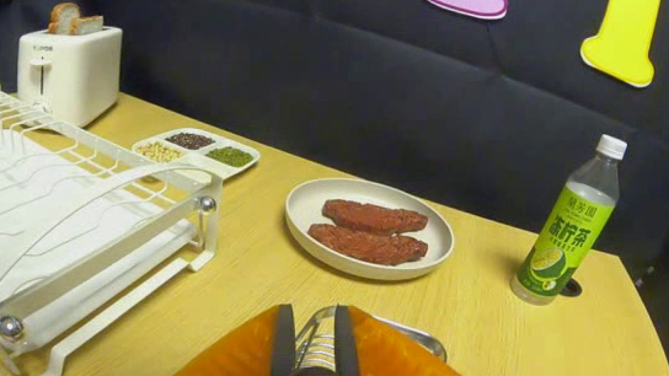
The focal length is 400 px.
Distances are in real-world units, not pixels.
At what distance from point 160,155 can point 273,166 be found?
0.552ft

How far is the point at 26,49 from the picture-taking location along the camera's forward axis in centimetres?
41.7

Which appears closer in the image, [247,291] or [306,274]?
[247,291]

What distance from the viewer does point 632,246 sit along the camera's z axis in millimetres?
670

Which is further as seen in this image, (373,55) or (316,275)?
(373,55)

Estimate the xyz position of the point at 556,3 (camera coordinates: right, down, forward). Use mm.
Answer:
(371, -334, 520)

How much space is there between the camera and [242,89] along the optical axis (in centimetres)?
70.0

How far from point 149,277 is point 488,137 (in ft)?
1.84

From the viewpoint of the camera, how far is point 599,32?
1.715 ft

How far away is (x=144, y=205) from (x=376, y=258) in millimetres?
258

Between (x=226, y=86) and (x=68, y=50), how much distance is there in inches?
12.41

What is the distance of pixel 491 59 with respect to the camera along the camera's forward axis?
0.59m

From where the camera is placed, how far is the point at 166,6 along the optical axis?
665 millimetres

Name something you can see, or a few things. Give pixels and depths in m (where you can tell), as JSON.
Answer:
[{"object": "metal basket", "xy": [319, 353]}, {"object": "dish rack", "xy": [26, 216], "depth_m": 0.329}]

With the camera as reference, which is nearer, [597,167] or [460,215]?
[597,167]

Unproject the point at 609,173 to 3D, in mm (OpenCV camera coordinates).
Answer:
(272, -8, 332)

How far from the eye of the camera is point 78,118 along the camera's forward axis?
51.3 cm

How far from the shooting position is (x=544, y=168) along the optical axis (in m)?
0.64
